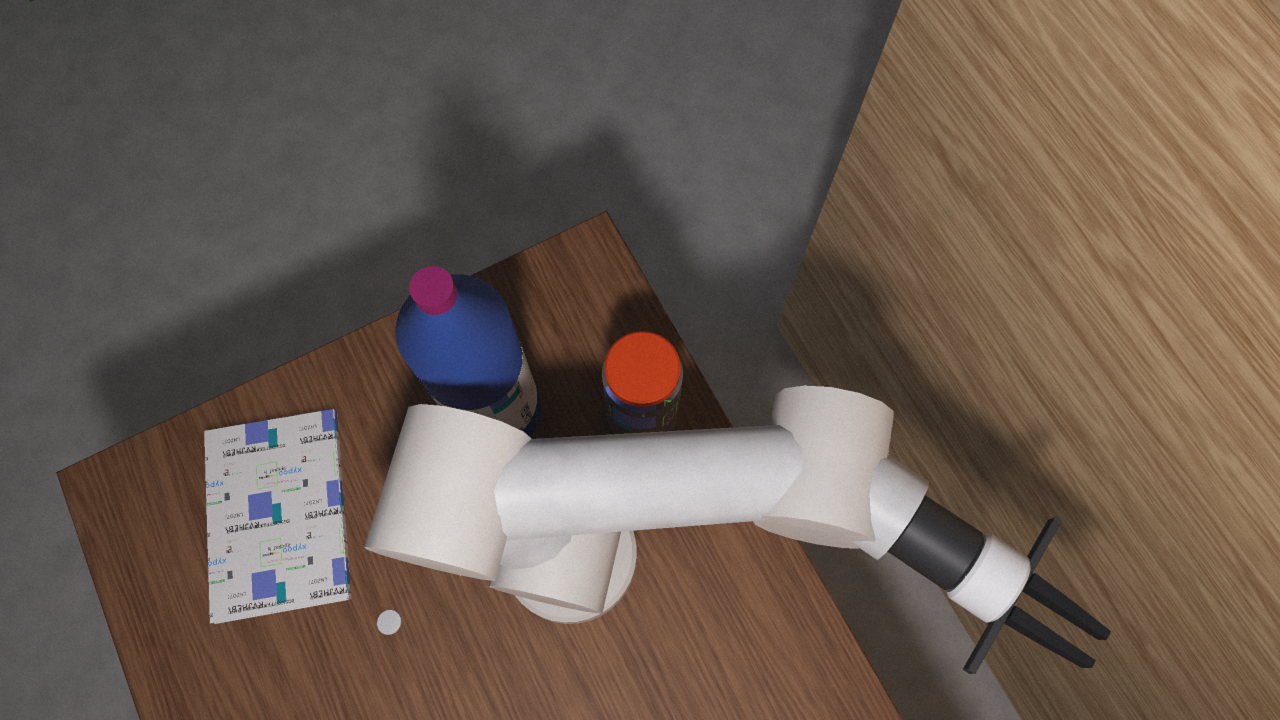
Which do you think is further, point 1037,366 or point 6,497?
point 6,497

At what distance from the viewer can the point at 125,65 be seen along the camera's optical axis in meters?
2.02

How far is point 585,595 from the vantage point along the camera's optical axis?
0.72m

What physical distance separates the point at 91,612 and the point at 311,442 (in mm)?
1043

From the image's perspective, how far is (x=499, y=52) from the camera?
2.03 meters

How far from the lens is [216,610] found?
0.86 m

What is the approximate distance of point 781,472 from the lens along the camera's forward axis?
26.98 inches

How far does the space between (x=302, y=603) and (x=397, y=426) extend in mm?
186

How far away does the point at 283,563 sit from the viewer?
0.88 meters

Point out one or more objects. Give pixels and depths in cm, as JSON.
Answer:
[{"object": "bottle", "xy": [467, 348], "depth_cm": 68.4}, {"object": "coin", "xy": [389, 622], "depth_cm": 86.8}]

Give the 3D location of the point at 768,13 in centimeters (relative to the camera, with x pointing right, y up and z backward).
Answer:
(28.2, 76.0, -205.8)

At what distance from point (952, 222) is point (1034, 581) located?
19.21 inches

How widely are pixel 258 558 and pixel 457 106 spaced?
1.32m

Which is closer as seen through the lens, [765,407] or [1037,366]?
[1037,366]

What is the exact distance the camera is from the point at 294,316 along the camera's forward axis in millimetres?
1829

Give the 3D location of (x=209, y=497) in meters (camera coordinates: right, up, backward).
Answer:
(-0.412, -0.132, -0.897)

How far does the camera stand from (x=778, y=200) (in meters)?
1.91

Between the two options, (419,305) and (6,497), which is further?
(6,497)
